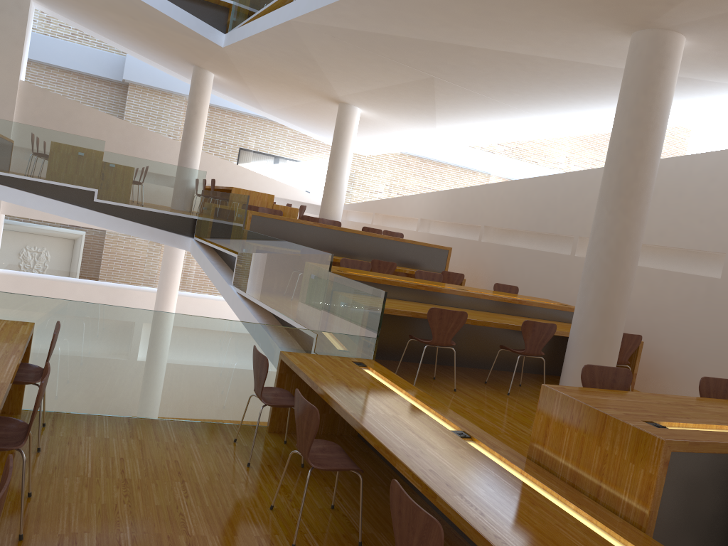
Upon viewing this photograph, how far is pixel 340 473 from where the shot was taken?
4.11m

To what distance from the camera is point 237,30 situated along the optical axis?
969 cm

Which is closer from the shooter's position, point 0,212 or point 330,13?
point 330,13

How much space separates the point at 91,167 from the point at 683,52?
8290mm

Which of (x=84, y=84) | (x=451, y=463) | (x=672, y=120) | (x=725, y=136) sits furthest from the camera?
(x=84, y=84)

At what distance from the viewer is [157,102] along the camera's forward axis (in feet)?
47.5

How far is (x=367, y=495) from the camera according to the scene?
3.84 metres

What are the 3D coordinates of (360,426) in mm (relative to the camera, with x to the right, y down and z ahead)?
(-16, 784, 3226)

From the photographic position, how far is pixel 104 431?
13.4 ft

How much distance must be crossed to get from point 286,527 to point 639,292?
17.9 ft

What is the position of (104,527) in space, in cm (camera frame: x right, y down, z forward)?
(-121, 119, 294)

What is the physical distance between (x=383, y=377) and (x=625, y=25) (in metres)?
3.54

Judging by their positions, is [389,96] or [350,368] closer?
[350,368]

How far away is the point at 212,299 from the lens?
607 inches

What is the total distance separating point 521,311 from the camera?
22.4ft

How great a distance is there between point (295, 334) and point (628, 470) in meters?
2.66

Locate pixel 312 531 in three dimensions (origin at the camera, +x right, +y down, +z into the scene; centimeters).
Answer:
(-27, 134, 327)

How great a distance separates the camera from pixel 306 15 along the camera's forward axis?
7.19 meters

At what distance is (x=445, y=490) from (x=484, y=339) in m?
4.16

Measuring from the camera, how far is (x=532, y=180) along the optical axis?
9306 mm

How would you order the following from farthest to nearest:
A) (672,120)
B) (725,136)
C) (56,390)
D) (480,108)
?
(480,108), (672,120), (725,136), (56,390)

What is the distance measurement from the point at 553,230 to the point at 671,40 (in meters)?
3.82

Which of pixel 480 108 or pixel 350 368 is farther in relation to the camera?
pixel 480 108
